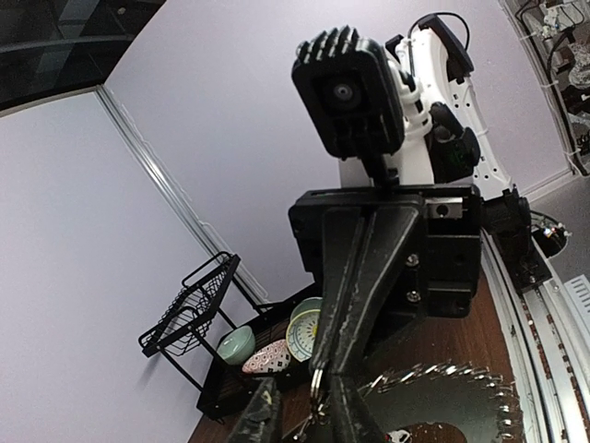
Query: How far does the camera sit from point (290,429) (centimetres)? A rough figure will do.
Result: Looks like 48cm.
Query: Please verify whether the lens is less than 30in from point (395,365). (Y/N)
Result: Y
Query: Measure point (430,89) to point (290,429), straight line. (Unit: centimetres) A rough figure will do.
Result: Around 57cm.
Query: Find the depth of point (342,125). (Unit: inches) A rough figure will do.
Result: I'd say 5in.
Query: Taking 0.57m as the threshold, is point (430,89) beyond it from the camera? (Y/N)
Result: N
